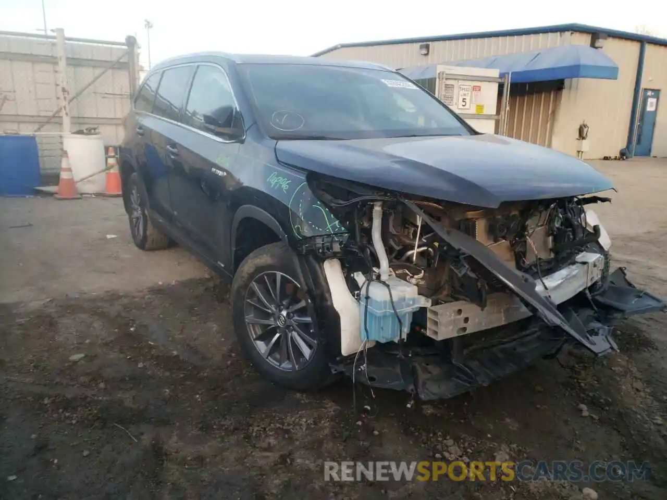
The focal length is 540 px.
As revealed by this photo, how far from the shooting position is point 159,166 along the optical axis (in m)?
4.72

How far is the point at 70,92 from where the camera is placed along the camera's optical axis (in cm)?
1095

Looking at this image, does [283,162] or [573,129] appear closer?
[283,162]

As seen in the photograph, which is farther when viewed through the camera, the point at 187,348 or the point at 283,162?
the point at 187,348

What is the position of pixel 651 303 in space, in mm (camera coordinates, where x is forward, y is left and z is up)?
(3484, -2055, -345)

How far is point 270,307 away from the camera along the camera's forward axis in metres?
3.21

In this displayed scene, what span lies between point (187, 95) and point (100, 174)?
6235 millimetres

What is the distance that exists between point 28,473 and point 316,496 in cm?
133

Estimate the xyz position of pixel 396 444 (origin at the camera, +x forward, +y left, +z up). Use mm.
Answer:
(2750, -323, -989)

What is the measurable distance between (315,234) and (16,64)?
10.4m

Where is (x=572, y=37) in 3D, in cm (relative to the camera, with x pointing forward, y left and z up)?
(1616, -715, 636)

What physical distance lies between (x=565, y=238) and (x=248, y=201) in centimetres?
195

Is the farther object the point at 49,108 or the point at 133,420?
the point at 49,108

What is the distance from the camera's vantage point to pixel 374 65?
4.64 metres

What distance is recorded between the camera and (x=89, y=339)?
12.7ft

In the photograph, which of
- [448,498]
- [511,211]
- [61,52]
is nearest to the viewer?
[448,498]

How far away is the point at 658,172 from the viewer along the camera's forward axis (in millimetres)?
15031

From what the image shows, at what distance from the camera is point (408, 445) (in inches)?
108

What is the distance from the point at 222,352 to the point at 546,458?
2.13 metres

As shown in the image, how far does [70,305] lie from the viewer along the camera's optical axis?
4.49 meters

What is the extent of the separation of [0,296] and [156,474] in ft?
10.0

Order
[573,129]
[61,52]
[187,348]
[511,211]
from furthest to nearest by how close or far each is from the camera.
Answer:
[573,129], [61,52], [187,348], [511,211]

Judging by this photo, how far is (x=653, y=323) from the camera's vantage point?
4188 millimetres
